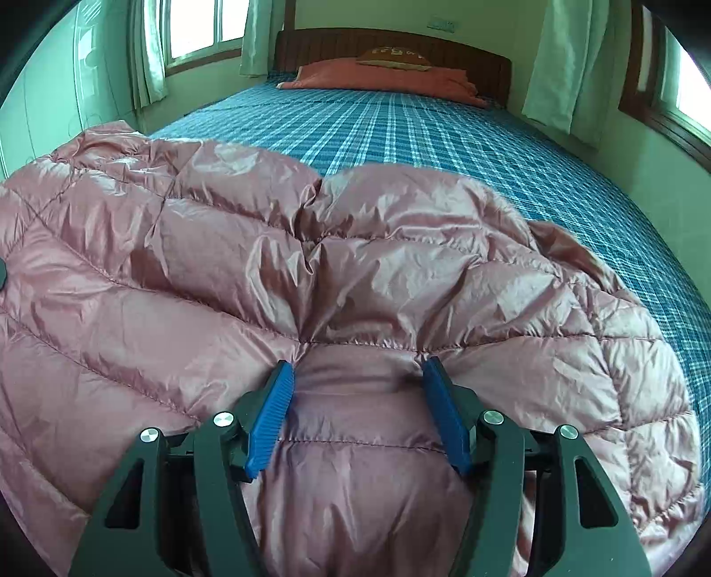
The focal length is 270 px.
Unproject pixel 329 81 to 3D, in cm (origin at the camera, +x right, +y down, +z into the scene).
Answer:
(-13.7, -98.8, 94.3)

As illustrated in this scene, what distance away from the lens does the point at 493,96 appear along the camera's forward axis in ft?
3.833

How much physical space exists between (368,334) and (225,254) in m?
0.078

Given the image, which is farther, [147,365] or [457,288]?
[457,288]

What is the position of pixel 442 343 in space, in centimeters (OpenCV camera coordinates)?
(3.9, 2.1, 12.3)

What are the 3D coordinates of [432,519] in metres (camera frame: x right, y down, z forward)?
(0.025, 0.076, 0.068)

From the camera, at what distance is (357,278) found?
0.409 feet

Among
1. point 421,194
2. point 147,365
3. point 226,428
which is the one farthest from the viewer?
point 421,194

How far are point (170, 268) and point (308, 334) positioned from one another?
3.09 inches

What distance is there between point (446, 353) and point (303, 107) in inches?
29.01

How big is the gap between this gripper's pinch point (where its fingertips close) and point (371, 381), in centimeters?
2.0

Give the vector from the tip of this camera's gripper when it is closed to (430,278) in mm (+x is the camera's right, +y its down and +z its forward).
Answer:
(34, -46, 3)

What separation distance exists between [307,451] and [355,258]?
8.8 centimetres

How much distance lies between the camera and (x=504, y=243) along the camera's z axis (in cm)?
15.7

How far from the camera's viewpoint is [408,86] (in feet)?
3.023

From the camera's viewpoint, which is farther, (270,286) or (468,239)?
(468,239)

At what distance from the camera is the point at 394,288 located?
0.125 m

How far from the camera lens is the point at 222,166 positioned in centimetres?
13.8

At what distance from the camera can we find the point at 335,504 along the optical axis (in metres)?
0.073

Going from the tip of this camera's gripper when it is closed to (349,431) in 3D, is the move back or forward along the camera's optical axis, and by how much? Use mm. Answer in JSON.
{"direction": "back", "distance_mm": 34}

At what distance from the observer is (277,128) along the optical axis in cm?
42.5

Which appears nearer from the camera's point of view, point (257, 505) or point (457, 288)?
point (257, 505)

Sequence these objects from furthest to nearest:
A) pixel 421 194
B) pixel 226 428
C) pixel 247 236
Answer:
1. pixel 421 194
2. pixel 247 236
3. pixel 226 428

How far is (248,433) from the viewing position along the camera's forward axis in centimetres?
6.7

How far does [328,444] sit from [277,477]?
2.4cm

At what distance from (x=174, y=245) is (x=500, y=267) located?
180 mm

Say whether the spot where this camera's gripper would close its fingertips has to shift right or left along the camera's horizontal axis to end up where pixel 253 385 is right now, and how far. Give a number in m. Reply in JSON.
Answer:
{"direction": "left", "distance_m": 0.044}
